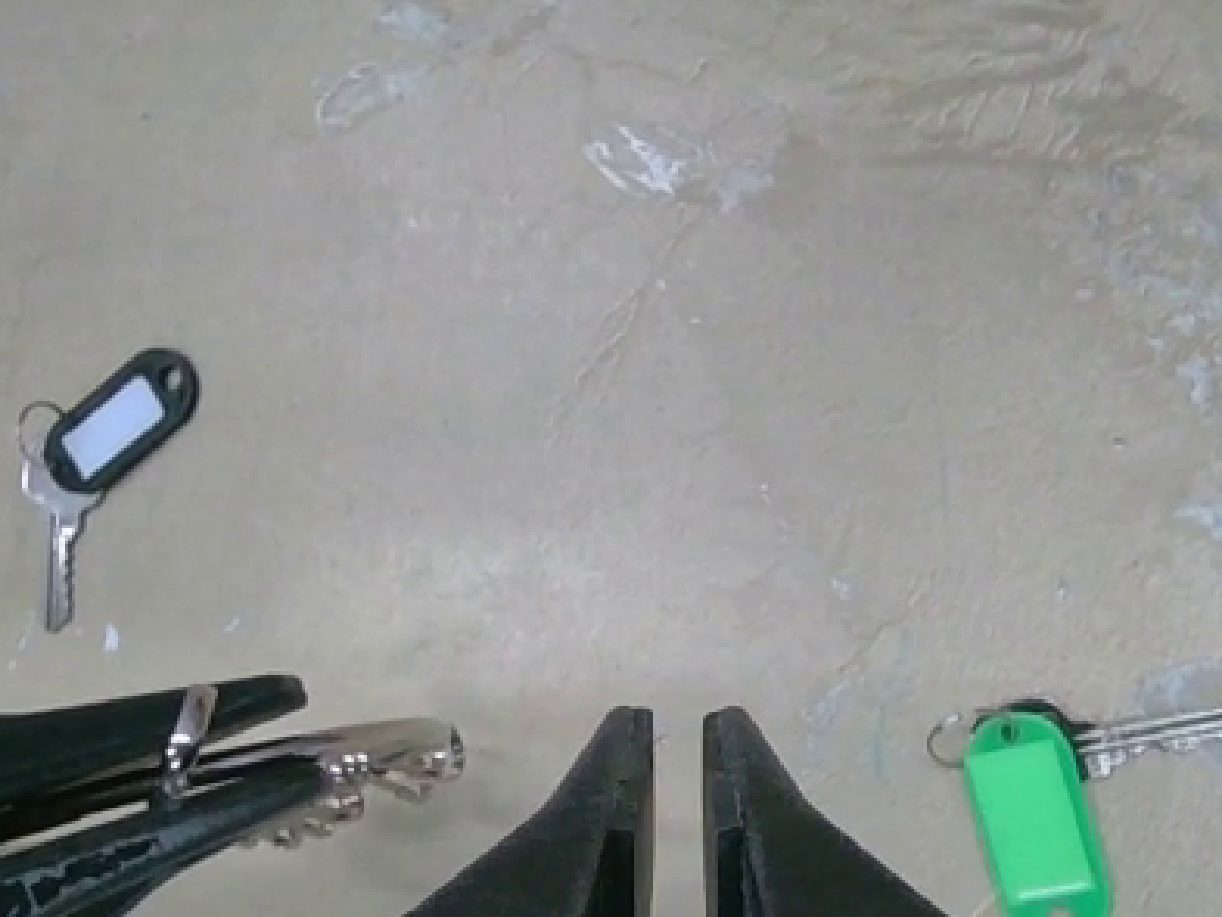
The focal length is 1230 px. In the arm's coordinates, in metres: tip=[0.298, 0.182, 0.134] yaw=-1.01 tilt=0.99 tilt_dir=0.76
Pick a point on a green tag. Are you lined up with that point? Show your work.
Green tag: at (1021, 772)
Where the gripper would land if lowered straight down: (849, 711)
Error right in the picture ≈ 0.036 m
Error up in the picture ≈ -0.013 m
Picture right, in the arm's axes = (cos(yaw), sin(yaw)) = (cos(-1.01), sin(-1.01)) = (0.532, -0.847)
Picture up, in the arm's axes = (-sin(yaw), cos(yaw)) = (0.847, 0.532)
Move = error right * picture right + error up * picture up = 0.036 * (0.532, -0.847) + (-0.013) * (0.847, 0.532) = (0.008, -0.037) m
New position = tip + move = (0.298, 0.182) + (0.008, -0.037) = (0.306, 0.145) m
Distance to move = sqrt(0.008^2 + (-0.037)^2) = 0.038 m
Lined up (within 0.02 m)? 0.038 >= 0.02, so no
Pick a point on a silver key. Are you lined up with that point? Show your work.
Silver key: at (66, 508)
Where the gripper would land if lowered straight down: (849, 711)
Error right in the picture ≈ -0.207 m
Error up in the picture ≈ 0.054 m
Picture right, in the arm's axes = (cos(yaw), sin(yaw)) = (cos(-1.01), sin(-1.01)) = (0.532, -0.847)
Picture up, in the arm's axes = (-sin(yaw), cos(yaw)) = (0.847, 0.532)
Move = error right * picture right + error up * picture up = -0.207 * (0.532, -0.847) + 0.054 * (0.847, 0.532) = (-0.064, 0.204) m
New position = tip + move = (0.298, 0.182) + (-0.064, 0.204) = (0.234, 0.386) m
Distance to move = sqrt((-0.064)^2 + 0.204^2) = 0.214 m
Lined up (within 0.02 m)? 0.214 >= 0.02, so no
